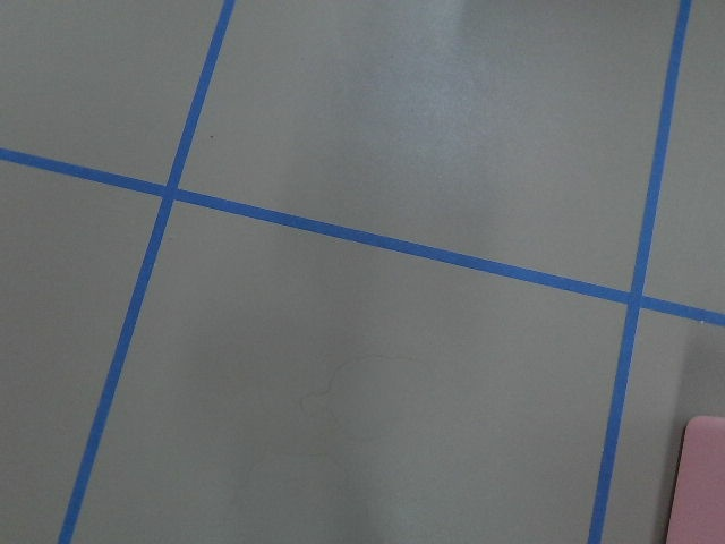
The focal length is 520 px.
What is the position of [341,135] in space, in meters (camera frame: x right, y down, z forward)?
(-0.018, -0.115, 0.447)

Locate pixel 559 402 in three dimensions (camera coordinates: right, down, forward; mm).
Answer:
(158, 107, 420)

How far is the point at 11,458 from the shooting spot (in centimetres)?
41.4

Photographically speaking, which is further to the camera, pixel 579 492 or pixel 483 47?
pixel 483 47

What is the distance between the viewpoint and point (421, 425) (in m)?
0.418

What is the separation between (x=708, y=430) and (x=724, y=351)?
7.4cm

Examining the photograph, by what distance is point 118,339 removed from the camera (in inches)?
16.73

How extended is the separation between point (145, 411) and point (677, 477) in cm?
42.7

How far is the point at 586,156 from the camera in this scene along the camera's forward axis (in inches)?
17.59

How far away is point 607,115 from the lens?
45.2cm

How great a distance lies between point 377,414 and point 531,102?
295mm

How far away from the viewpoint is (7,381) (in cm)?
42.1

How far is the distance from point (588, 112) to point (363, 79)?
19.7 centimetres

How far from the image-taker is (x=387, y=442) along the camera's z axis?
41.6 centimetres

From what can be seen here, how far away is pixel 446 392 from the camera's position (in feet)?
1.382

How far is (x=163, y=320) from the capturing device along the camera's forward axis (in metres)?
0.427

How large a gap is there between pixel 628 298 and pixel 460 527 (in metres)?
0.229

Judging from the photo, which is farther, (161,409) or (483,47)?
(483,47)

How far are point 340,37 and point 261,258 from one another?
206 mm

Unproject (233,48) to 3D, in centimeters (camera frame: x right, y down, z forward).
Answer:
(-11.2, -19.3, 45.5)
